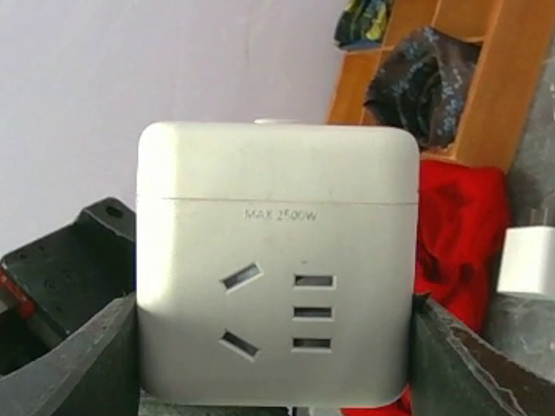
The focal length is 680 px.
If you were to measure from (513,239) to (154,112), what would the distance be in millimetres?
391

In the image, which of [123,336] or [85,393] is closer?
[85,393]

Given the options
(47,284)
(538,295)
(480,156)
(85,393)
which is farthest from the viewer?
(480,156)

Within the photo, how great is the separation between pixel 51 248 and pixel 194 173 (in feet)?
0.45

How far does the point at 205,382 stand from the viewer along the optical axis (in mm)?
132

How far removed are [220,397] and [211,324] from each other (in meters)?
0.01

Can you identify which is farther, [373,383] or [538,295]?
[538,295]

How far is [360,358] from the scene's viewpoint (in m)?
0.13

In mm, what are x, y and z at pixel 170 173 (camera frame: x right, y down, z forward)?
(-20, -6, 130)

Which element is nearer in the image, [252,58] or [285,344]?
[285,344]

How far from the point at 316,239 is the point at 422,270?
368 millimetres

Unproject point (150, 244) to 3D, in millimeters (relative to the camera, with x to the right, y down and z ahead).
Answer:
(-24, 7, 131)

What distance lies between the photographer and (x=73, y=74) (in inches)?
25.93

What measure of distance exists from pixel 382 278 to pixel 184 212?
4.0cm

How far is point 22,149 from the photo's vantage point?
65.3cm

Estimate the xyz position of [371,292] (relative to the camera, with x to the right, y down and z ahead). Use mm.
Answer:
(18, 17, 131)

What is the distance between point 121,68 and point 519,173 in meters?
0.39

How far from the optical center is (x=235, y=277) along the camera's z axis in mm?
131

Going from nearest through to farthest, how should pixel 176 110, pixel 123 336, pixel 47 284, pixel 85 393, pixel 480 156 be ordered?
pixel 85 393
pixel 123 336
pixel 47 284
pixel 480 156
pixel 176 110

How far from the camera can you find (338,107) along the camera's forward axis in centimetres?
71.8

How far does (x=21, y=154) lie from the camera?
0.65 metres

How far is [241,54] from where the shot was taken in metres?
0.71

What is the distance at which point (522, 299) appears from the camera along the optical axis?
449 millimetres
